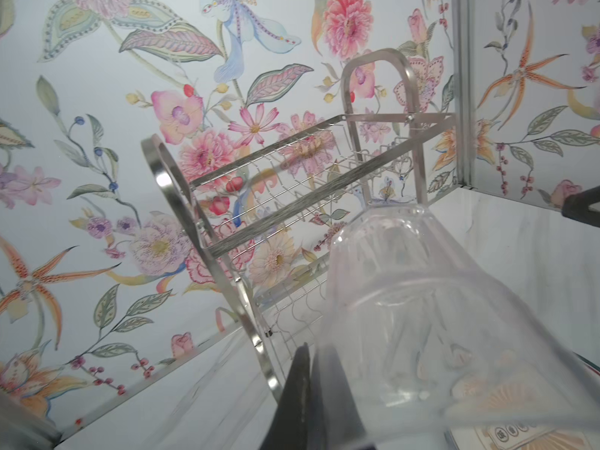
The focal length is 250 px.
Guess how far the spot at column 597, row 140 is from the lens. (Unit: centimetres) 48.6 centimetres
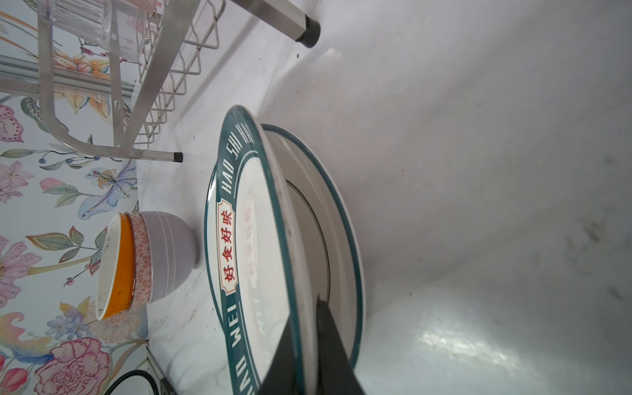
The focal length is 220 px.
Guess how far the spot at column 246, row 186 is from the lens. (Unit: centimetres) 17.9 centimetres
